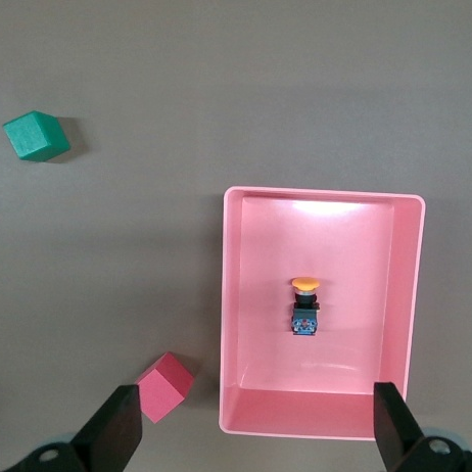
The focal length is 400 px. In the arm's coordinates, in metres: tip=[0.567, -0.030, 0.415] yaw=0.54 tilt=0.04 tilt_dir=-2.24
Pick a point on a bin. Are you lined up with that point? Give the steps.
Bin: at (409, 296)
Where the gripper would land: (283, 250)
Offset right in the image: about 0.159 m
Offset up in the image: about -0.048 m
Image right, in the arm's axes = (cos(yaw), sin(yaw)) = (cos(0.54), sin(0.54)) = (0.858, 0.514)
Image up, in the arm's axes = (-sin(yaw), cos(yaw)) = (-0.514, 0.858)
Move = offset right * image right + offset up * image up = 0.159 * (0.858, 0.514) + (-0.048) * (-0.514, 0.858) = (0.161, 0.041) m
Target = tip + move = (0.567, -0.030) + (0.161, 0.041) = (0.728, 0.011) m
Length of the move = sqrt(0.161^2 + 0.041^2) = 0.166 m
Lined up (within 0.02 m)? 0.166 >= 0.02, so no
